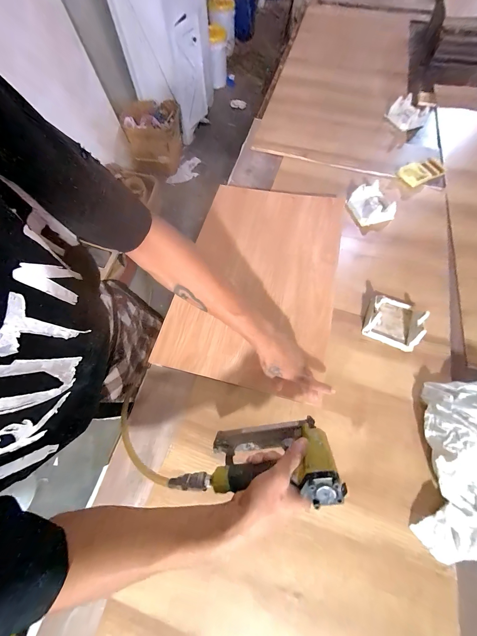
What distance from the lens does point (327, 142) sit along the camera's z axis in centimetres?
86.0

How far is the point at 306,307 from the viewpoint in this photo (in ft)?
1.93

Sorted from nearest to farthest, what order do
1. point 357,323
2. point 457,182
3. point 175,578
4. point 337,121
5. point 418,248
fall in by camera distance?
1. point 175,578
2. point 357,323
3. point 418,248
4. point 457,182
5. point 337,121

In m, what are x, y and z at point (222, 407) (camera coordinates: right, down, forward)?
(-0.034, 0.191, 0.510)

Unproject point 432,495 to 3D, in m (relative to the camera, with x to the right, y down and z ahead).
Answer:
(0.345, 0.317, 0.424)

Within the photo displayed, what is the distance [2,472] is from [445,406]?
65.7 cm

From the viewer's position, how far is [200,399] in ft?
1.70

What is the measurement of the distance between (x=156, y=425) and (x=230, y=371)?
187 mm

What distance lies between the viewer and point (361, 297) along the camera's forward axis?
0.61m

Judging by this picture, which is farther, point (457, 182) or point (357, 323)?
point (457, 182)

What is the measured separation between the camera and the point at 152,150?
1.85m

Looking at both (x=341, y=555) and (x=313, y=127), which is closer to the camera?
(x=341, y=555)

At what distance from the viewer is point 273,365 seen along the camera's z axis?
1.393 feet

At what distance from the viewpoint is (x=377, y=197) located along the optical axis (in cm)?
72.9

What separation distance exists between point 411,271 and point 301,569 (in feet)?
2.25

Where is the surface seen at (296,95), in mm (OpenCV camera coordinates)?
(240, -912, 977)

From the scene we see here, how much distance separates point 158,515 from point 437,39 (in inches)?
66.85

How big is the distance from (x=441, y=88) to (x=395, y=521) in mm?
1373

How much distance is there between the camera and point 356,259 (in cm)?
65.5

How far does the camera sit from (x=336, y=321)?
1.918 ft

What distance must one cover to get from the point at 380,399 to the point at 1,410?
594 millimetres

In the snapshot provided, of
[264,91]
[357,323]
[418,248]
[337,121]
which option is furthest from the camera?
[264,91]
